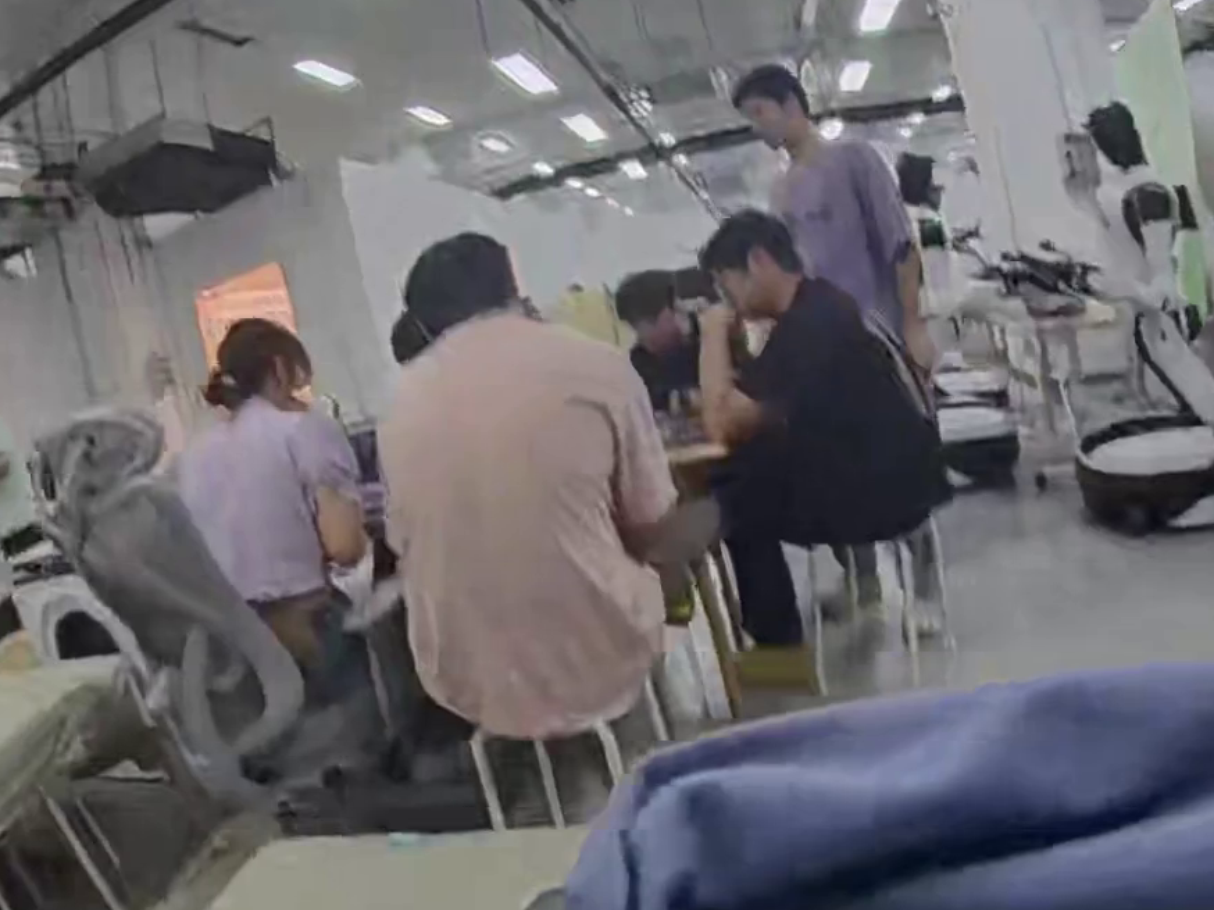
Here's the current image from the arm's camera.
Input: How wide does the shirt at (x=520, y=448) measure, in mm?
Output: It's about 482 millimetres across.
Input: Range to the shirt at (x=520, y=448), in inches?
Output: 45.5 inches.
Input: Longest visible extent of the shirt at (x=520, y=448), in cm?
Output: Somewhere around 68.2 centimetres.
